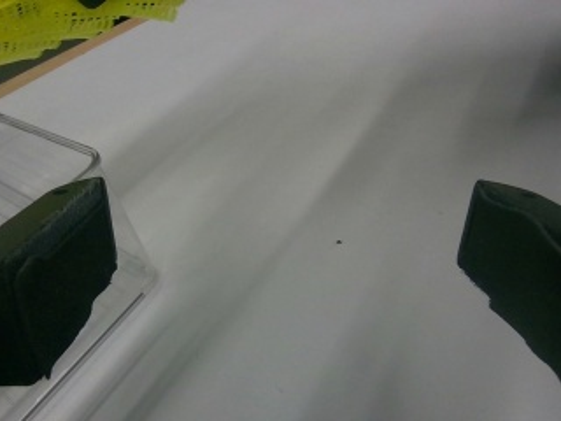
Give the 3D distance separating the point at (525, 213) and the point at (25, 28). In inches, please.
roughly 6.2 in
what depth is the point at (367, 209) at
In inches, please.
roughly 8.4 in
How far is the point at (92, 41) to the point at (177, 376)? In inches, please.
roughly 19.1 in
